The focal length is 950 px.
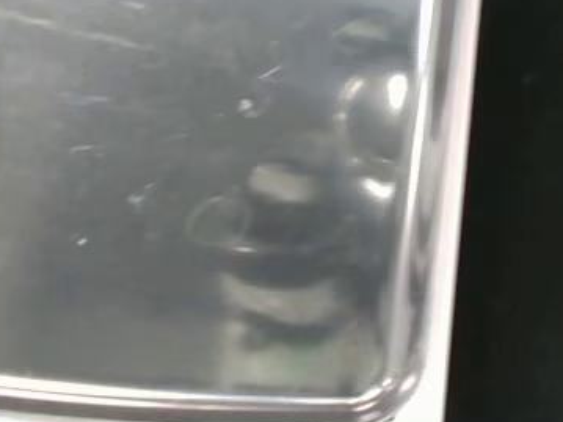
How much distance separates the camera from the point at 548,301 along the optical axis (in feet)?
0.87

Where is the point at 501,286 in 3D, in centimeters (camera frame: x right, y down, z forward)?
(6.2, 2.1, 26.7)

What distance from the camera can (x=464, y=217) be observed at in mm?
274

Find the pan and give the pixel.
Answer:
(124, 120)

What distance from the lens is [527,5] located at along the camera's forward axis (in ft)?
0.97

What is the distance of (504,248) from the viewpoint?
0.888 feet

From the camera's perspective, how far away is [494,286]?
267 mm

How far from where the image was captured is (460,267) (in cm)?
26.9

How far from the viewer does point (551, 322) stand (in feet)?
0.87

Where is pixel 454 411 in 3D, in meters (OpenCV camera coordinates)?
(0.046, 0.054, 0.256)

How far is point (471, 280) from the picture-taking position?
0.27 m

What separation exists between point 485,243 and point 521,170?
26mm
